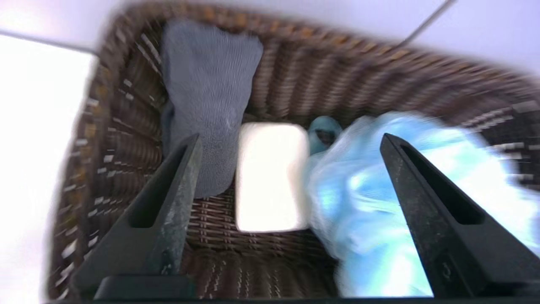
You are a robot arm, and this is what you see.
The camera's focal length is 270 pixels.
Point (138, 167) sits 7.7in from the camera.
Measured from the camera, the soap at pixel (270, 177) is 9.8in away.
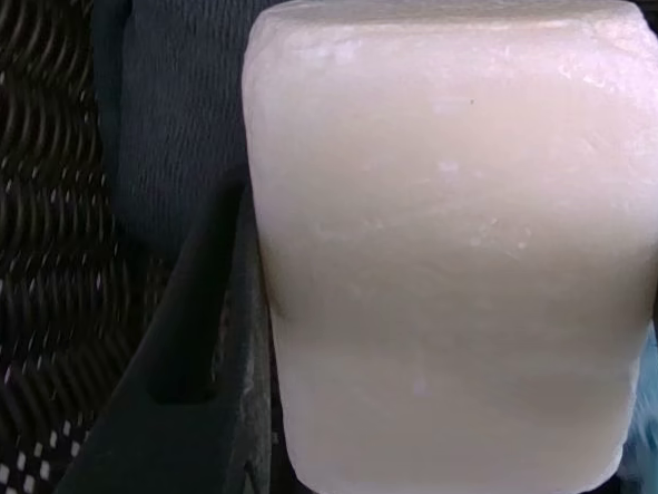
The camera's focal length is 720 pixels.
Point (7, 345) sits 7.0in from the camera.
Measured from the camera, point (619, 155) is 3.5in away.
